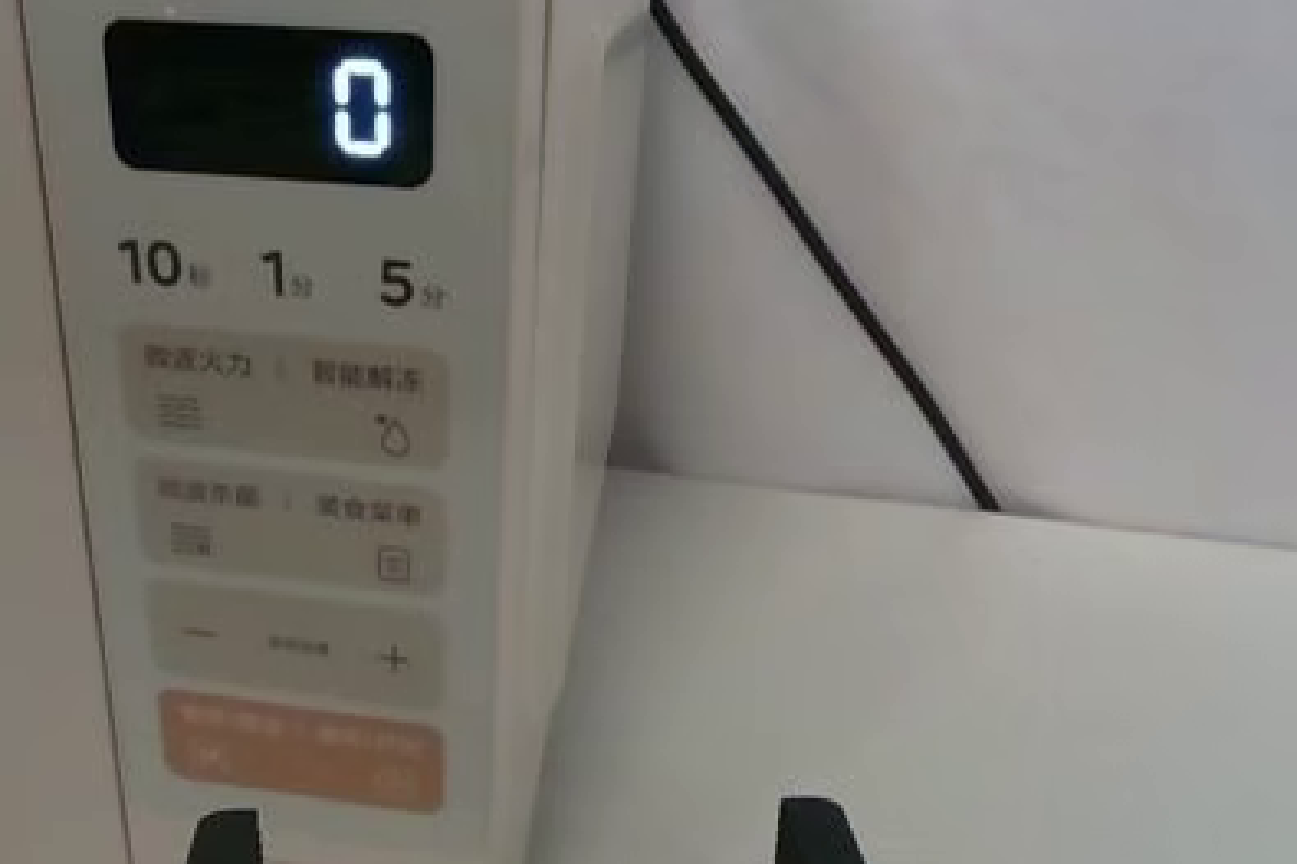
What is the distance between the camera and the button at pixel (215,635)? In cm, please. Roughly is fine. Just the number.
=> 25
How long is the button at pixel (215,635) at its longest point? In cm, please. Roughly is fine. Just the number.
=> 6
